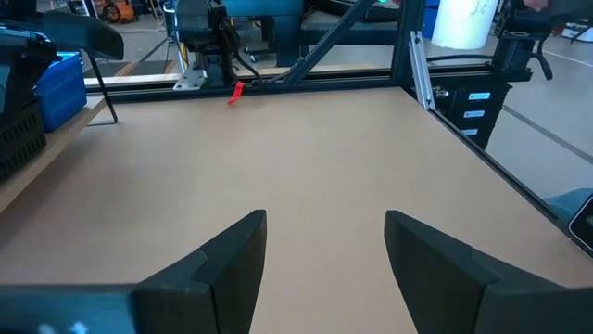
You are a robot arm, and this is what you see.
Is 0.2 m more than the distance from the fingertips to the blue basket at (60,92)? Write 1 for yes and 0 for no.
0

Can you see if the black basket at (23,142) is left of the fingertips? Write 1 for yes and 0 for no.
1

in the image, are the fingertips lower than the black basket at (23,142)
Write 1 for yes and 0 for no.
1.

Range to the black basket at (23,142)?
The depth is 0.313 m.

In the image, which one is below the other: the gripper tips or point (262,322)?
In the image, point (262,322) is below the gripper tips.

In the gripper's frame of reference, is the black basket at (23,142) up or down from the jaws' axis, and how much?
The gripper should go 0.024 m down.

